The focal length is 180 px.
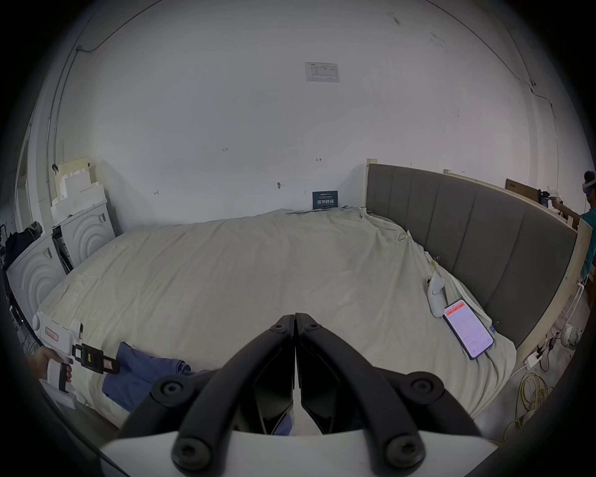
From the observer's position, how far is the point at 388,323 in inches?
13.39

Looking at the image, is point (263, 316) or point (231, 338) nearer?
point (231, 338)

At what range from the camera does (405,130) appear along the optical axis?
100.1cm

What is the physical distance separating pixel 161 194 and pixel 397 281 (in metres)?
1.563

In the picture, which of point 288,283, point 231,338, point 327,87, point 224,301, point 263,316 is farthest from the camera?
point 327,87

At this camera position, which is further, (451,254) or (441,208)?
(441,208)

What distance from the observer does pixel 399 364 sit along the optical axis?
0.248 m

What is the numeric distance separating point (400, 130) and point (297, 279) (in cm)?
128.7

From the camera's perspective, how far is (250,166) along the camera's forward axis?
3.520 ft

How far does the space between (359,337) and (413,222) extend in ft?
1.707

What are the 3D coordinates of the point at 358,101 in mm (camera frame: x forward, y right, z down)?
(913, 412, -934)

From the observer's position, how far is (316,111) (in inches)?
37.17

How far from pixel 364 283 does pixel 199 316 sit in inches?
17.96

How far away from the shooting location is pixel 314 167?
1.108 metres

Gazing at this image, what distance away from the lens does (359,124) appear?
3.250 ft

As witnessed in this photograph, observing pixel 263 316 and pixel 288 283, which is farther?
pixel 288 283

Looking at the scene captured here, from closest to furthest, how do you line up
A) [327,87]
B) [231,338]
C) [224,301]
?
1. [231,338]
2. [224,301]
3. [327,87]

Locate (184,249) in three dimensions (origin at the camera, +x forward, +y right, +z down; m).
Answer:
(0.714, -0.533, 0.050)

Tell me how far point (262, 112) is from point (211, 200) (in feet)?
2.263

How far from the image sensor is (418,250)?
53.0 cm

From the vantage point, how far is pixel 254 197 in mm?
1162

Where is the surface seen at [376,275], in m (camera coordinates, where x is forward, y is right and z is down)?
(0.487, 0.232, 0.108)

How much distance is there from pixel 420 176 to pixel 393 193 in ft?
0.674
